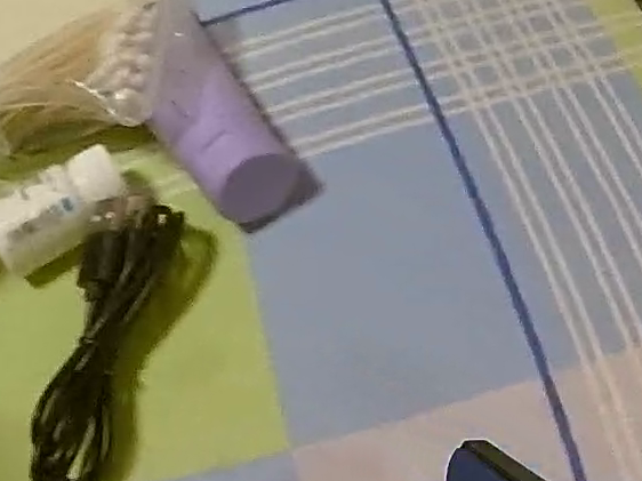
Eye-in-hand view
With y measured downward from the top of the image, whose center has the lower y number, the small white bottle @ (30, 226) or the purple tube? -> the purple tube
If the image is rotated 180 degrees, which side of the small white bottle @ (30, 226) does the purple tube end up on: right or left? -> left
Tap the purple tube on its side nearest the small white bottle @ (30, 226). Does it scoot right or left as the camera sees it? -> right
